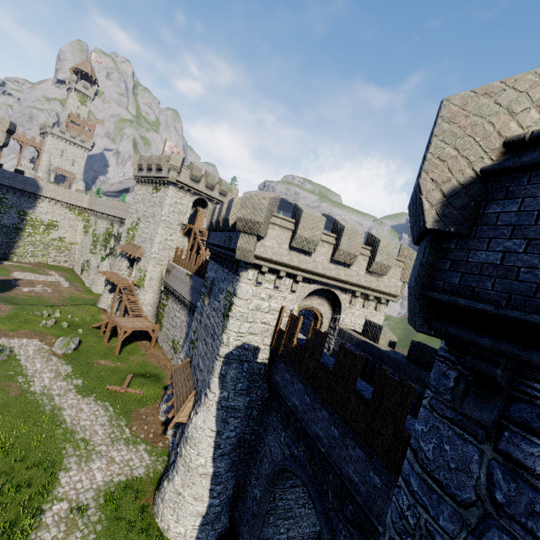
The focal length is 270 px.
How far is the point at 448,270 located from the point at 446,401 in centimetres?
178

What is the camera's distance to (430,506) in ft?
11.6

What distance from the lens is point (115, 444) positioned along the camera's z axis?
57.9ft

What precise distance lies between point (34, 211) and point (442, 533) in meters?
68.4

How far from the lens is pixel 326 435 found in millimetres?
9406

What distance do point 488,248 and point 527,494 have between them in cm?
260

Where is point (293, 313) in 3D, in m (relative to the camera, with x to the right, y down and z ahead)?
(1.12, 2.10, 13.05)

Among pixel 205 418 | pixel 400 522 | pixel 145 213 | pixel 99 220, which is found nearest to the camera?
pixel 400 522

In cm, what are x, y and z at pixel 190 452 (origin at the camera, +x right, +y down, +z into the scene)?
(-395, 904, 1336)

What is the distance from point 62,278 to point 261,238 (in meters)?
51.9

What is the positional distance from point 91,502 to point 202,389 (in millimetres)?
7684

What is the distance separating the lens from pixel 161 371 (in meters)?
27.7

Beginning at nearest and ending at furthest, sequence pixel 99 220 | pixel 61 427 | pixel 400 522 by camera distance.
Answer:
pixel 400 522 → pixel 61 427 → pixel 99 220

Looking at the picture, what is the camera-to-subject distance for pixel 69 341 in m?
27.3

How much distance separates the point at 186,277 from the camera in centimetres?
3023

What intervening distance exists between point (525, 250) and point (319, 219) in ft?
34.8

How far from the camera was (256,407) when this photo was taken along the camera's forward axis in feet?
47.7

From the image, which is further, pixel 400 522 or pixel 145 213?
pixel 145 213

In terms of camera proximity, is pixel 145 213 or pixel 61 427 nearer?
pixel 61 427

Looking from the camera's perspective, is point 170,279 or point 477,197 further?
point 170,279

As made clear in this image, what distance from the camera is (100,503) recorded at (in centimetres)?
1380

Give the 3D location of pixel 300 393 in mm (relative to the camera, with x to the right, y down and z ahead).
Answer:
(1289, 5175, 11305)

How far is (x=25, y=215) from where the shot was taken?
1982 inches
